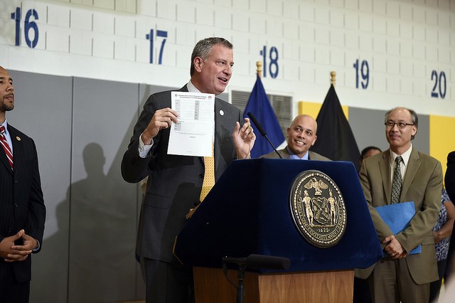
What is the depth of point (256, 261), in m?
1.671
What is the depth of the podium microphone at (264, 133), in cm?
236.5
